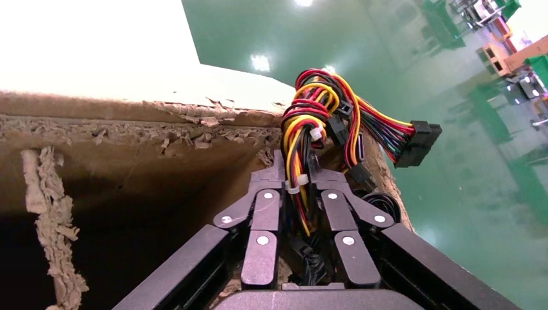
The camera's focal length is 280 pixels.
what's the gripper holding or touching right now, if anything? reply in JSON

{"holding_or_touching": "bundle of multicolored cables"}

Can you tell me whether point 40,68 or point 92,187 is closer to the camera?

point 40,68

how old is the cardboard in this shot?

Can't tell its age from a photo.

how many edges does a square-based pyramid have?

8 edges

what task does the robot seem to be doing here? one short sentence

It seems to be picking up or placing a wiring bundle at a cardboard box.

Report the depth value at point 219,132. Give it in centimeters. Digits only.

16.1

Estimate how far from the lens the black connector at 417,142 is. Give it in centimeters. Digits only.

17.8

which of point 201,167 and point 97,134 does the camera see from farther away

point 201,167

